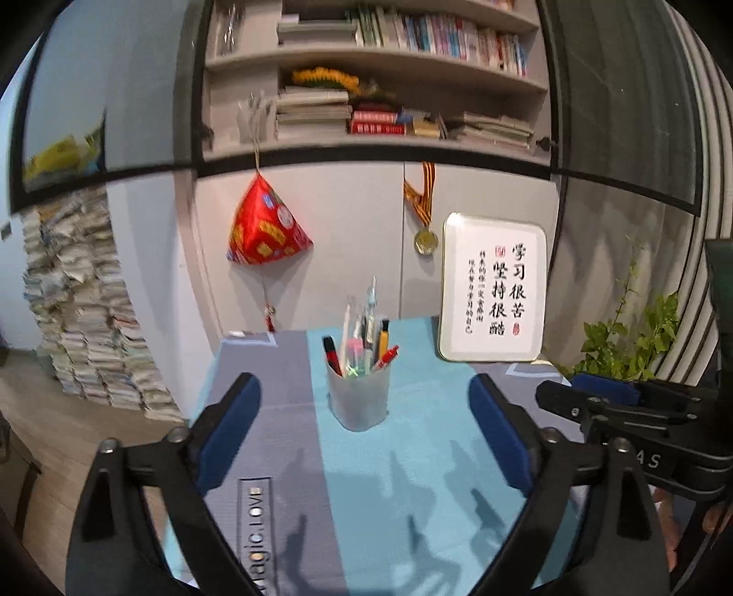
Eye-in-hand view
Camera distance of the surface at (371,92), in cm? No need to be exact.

63 cm

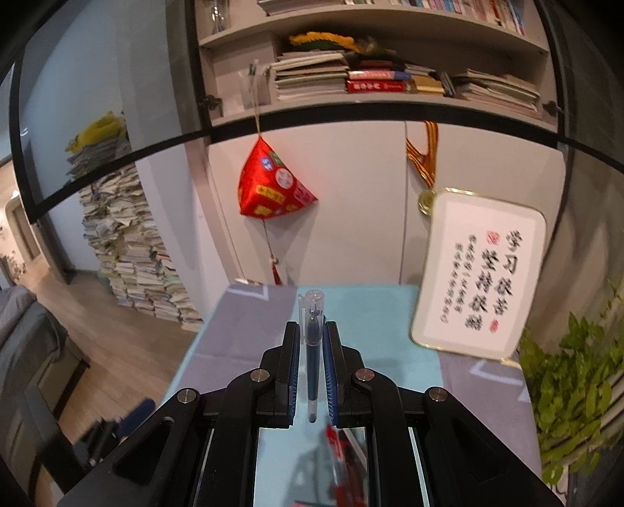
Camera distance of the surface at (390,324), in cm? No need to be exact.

39 cm

